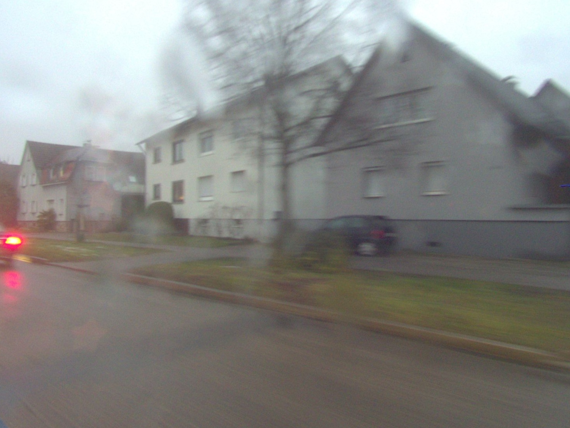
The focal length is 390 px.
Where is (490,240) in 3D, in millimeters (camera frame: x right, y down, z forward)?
(6854, 867, 13031)

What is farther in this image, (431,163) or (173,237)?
(173,237)

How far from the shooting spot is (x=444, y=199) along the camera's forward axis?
45.8 ft

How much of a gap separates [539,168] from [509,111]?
3543mm

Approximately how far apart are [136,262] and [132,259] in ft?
2.45

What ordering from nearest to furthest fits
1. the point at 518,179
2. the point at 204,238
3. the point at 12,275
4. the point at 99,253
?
1. the point at 12,275
2. the point at 518,179
3. the point at 99,253
4. the point at 204,238

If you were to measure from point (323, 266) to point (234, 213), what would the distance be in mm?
13327

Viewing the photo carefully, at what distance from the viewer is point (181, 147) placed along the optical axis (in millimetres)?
27196

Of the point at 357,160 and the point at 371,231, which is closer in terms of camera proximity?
the point at 371,231

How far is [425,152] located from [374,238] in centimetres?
394

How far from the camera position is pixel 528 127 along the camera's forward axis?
551 inches

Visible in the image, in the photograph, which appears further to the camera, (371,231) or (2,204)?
(2,204)

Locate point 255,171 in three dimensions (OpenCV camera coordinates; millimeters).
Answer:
(-1535, -2117, 20076)

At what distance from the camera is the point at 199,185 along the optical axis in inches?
976

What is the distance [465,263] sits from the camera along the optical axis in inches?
436

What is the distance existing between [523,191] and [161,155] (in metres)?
23.8

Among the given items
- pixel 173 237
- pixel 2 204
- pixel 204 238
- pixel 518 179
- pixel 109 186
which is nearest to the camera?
pixel 518 179

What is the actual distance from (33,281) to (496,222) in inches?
532

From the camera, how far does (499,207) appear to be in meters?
12.8

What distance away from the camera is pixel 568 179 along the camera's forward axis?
51.7 feet

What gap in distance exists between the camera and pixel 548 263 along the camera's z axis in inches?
463

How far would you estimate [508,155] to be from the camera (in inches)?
497

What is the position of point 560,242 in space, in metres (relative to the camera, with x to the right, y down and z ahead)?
(8.25, 0.82, 11.75)
